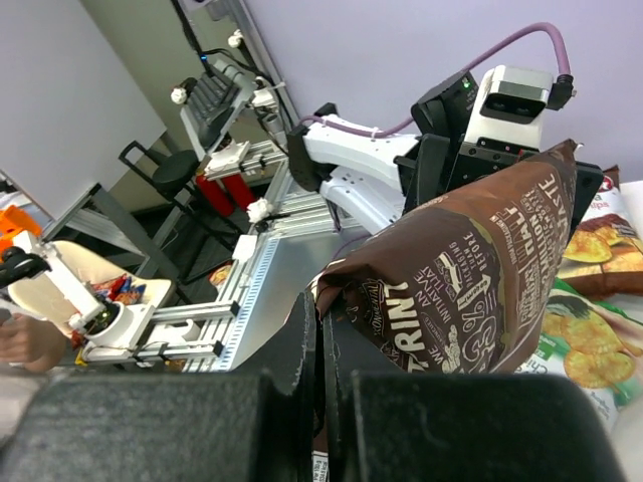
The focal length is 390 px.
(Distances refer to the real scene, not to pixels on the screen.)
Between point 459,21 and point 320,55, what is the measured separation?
10.04 inches

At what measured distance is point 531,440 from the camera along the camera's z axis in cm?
3.0

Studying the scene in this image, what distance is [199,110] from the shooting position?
0.88 metres

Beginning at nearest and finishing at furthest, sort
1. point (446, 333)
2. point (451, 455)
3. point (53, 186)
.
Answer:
point (451, 455), point (446, 333), point (53, 186)

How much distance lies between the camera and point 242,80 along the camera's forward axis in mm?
819

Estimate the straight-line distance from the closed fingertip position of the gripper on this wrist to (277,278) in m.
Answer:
0.82

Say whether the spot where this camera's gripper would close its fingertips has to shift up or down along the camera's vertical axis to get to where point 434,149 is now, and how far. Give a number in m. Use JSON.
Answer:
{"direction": "up", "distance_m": 0.098}

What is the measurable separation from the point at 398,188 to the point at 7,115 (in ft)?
6.58

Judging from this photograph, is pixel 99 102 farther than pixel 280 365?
Yes

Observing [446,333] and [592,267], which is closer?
[446,333]

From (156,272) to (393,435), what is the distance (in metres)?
2.65

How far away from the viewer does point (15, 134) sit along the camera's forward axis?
69.04 inches

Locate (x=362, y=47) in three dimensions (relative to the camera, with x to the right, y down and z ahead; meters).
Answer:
(0.069, -0.369, 0.730)

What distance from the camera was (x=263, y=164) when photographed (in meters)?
1.43

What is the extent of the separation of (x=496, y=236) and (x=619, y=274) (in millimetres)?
567

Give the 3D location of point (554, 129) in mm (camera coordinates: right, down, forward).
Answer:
(448, -228, 763)

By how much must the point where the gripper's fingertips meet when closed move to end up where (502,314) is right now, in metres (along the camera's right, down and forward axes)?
(0.075, 0.009, 0.012)

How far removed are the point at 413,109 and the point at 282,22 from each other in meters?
0.45

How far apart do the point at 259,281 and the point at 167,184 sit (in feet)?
4.34

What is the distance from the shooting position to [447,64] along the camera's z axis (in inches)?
28.32

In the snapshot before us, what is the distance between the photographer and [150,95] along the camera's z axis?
2.48 m

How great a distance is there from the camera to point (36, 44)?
1874 mm

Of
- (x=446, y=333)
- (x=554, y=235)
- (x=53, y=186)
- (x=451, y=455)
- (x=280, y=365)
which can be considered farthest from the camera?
(x=53, y=186)

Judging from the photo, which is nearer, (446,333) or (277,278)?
(446,333)

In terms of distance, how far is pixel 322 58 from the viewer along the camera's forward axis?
760 mm

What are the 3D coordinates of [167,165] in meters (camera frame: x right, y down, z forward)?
(-0.880, -0.447, 2.181)

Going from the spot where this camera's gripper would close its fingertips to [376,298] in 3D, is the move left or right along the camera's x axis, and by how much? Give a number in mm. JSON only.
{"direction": "right", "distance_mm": 19}
